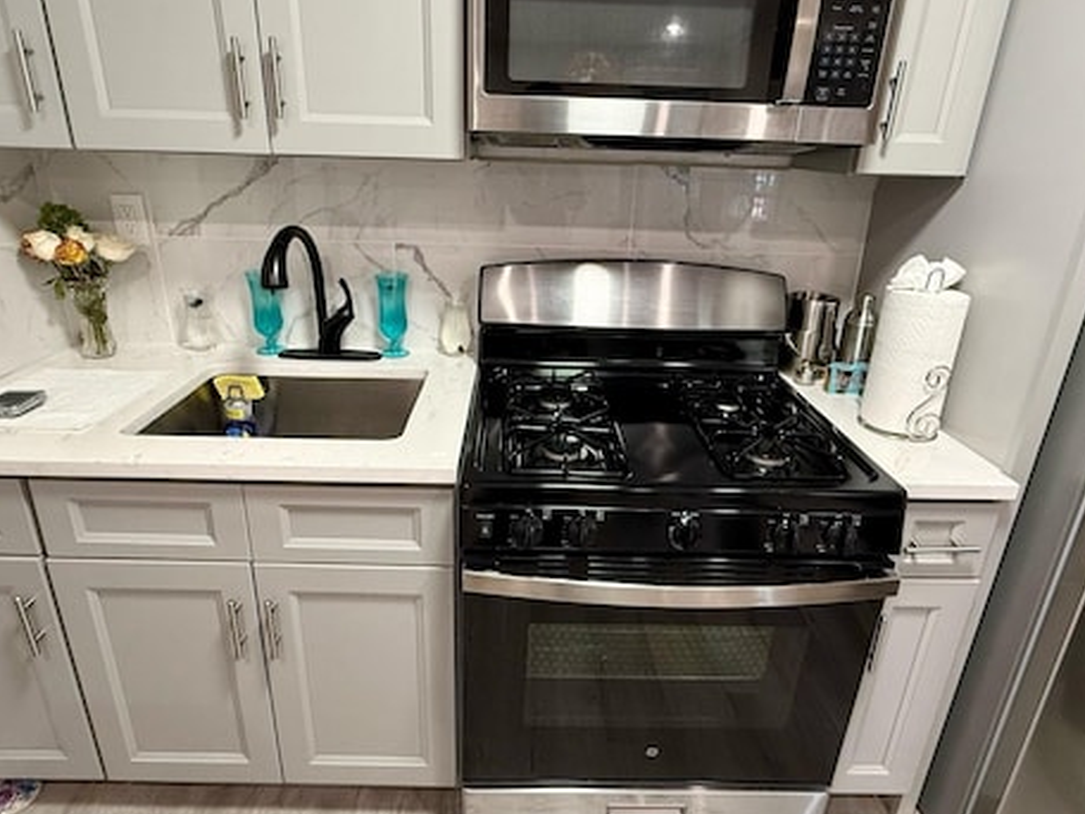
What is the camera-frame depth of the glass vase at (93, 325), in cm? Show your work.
Opposite edges: (87, 283), (100, 358)
Actual span across the view ≈ 19.6 cm
Span in pixels = √((100 − 87)² + (358 − 283)²) = 76 px
Focal length ≈ 620 px
Distance = focal length × actual span / span in pixels = 620 × 19.6 / 76 = 159.9 cm
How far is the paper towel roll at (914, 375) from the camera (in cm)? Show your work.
Opposite edges: (928, 291), (893, 436)
Actual span across the view ≈ 30.4 cm
Span in pixels = √((928 − 893)² + (436 − 291)²) = 149 px
Distance = focal length × actual span / span in pixels = 620 × 30.4 / 149 = 126.5 cm
